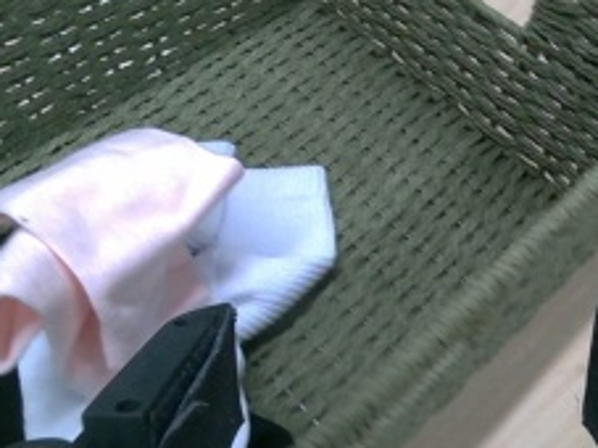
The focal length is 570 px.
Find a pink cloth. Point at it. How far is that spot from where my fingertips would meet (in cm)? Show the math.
Where the fingertips would meet: pixel (410, 338), depth ≈ 11.2 cm
Pink cloth: pixel (88, 280), depth ≈ 19.2 cm
Forward = object depth - fingertip depth = 19.2 - 11.2 = 8.0 cm
Right of the fingertips ≈ -10.1 cm
Down from the fingertips ≈ -1.5 cm
Distance = √(forward² + right² + down²) = √(8.0² + (-10.1)² + (-1.5)²) = 13.0 cm
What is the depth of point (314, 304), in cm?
27.2
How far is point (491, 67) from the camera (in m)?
0.301
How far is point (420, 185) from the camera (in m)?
0.311
